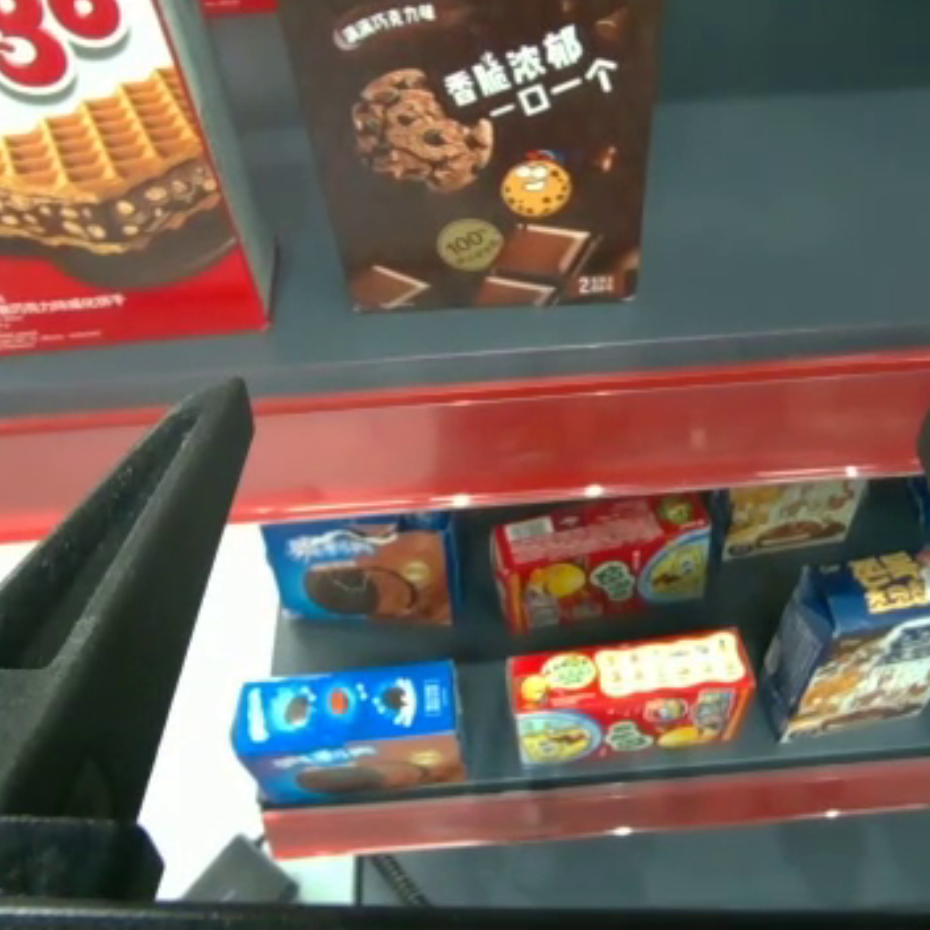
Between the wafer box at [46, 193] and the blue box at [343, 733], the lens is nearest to the wafer box.
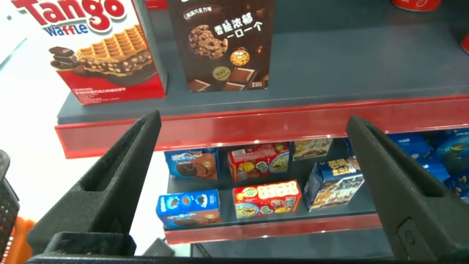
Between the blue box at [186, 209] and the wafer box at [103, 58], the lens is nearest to the wafer box.
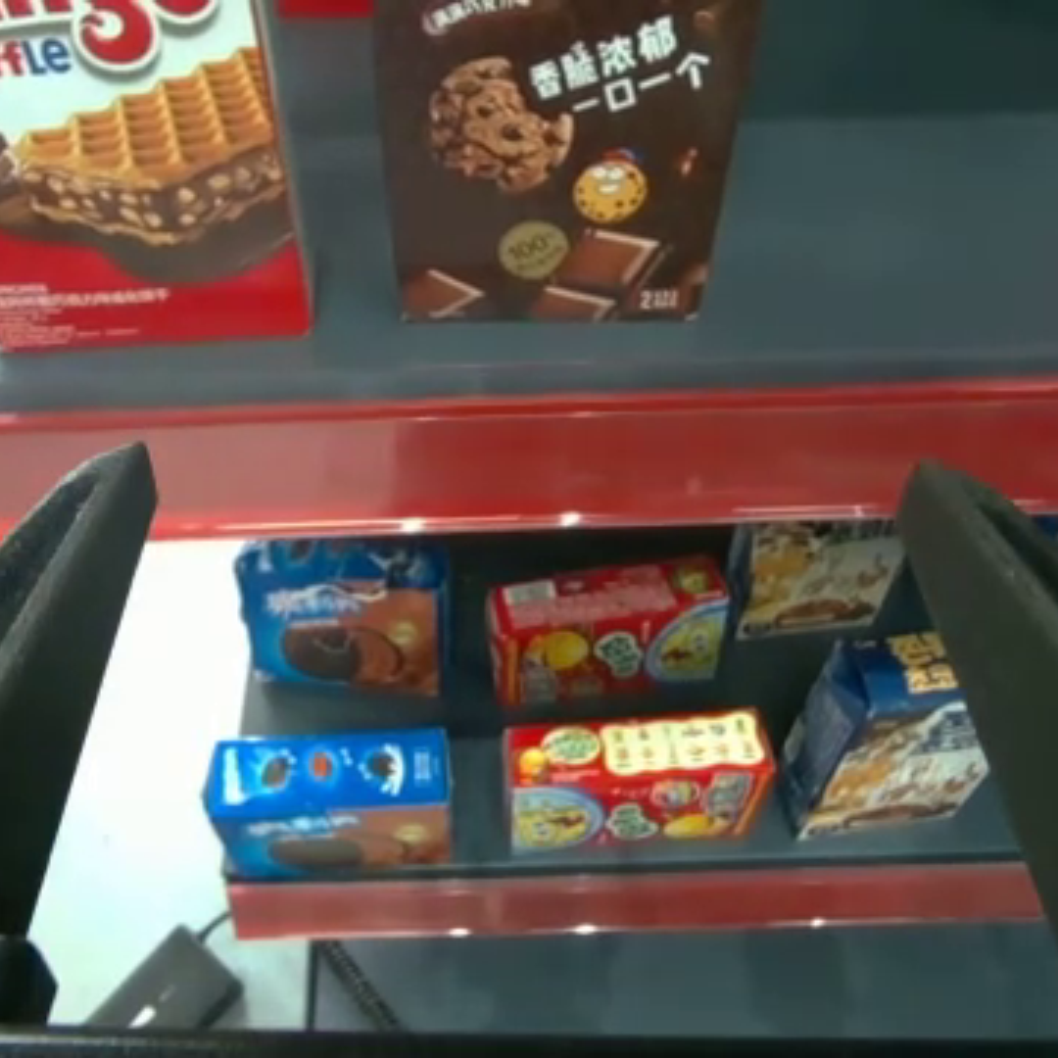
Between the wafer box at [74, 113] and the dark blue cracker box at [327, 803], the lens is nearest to the wafer box.
